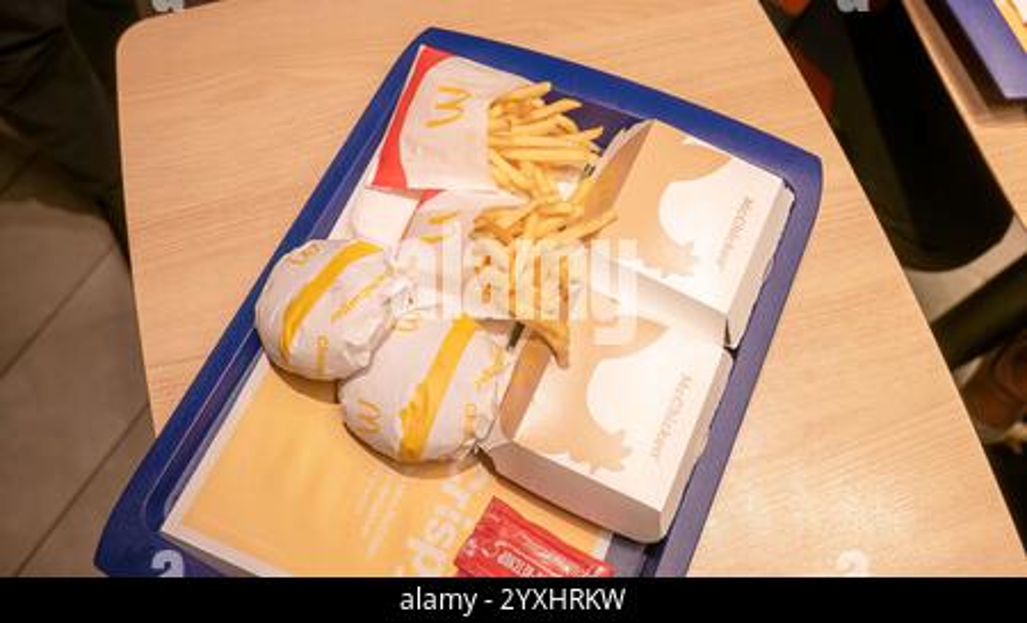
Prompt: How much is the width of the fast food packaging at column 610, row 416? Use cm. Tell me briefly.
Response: I'd estimate 12.7 cm.

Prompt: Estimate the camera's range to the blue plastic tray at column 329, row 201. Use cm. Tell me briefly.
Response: It's about 89.4 cm away.

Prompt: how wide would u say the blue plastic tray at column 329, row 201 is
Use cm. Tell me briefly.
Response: That'd be about 34.2 cm.

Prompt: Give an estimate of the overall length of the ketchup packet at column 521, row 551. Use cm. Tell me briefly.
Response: 9.2 cm end to end.

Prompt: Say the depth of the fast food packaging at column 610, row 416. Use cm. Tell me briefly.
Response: Roughly 78.8 cm.

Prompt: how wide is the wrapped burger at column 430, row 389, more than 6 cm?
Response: Yes

